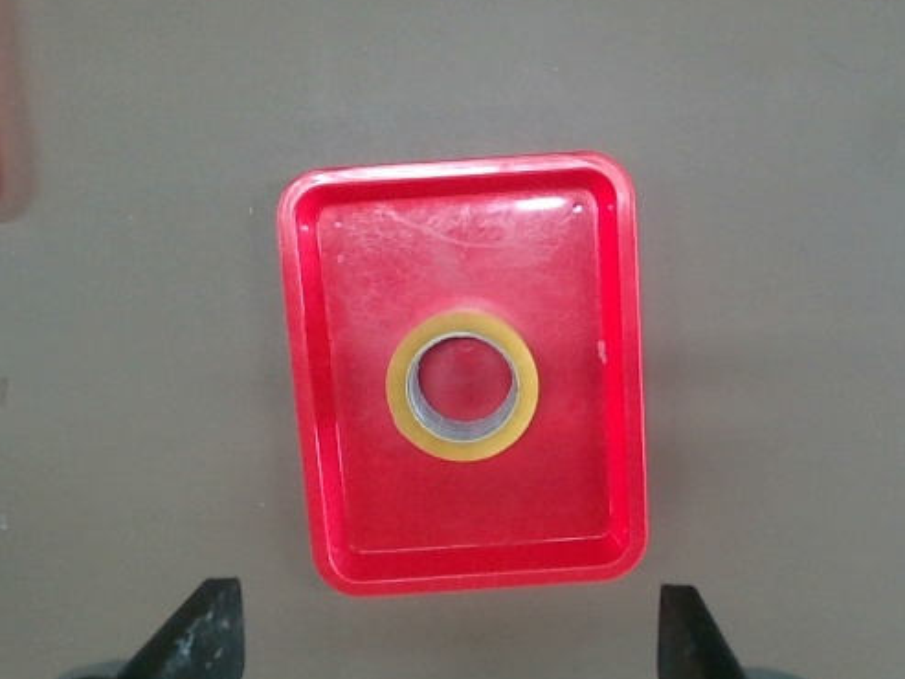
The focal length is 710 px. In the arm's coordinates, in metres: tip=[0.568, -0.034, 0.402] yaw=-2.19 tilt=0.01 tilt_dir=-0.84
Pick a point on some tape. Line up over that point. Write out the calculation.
Tape: pixel (439, 435)
Where the gripper would land: (484, 363)
Offset right in the picture ≈ -0.033 m
Offset up in the picture ≈ -0.050 m
Picture right, in the arm's axes = (cos(yaw), sin(yaw)) = (cos(-2.19), sin(-2.19)) = (-0.580, -0.814)
Picture up, in the arm's axes = (-sin(yaw), cos(yaw)) = (0.814, -0.580)
Move = offset right × picture right + offset up × picture up = -0.033 × (-0.580, -0.814) + (-0.050) × (0.814, -0.580) = (-0.022, 0.056) m
Target = tip + move = (0.568, -0.034) + (-0.022, 0.056) = (0.546, 0.022) m
Distance to move = √((-0.022)² + 0.056²) = 0.060 m
Lined up before moving (within 0.02 m)? 0.060 ≥ 0.02, so no
